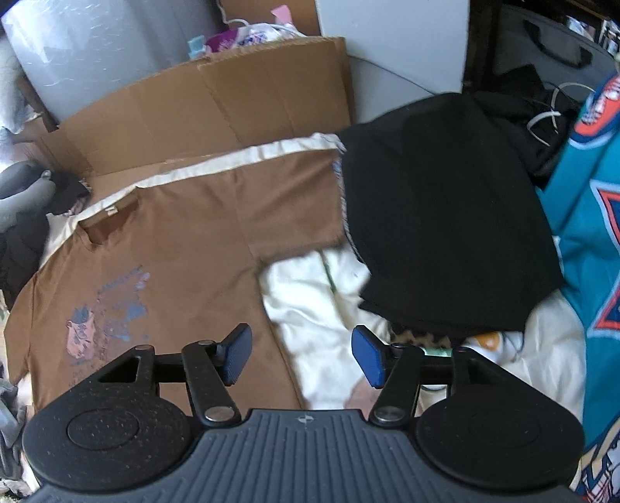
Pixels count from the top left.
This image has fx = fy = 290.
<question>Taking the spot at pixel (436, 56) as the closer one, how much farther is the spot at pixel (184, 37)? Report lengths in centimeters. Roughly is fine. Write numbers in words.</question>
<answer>Twelve centimetres</answer>
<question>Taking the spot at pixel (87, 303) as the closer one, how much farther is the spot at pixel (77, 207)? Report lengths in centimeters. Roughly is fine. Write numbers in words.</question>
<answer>Nineteen centimetres</answer>
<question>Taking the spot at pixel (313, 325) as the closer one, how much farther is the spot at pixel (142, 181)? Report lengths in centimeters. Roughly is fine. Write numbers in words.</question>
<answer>Twenty-two centimetres</answer>
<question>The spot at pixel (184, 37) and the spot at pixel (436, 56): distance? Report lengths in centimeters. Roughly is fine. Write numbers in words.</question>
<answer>Fifty-four centimetres</answer>
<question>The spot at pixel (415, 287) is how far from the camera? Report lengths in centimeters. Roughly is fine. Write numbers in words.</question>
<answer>Twenty-nine centimetres</answer>
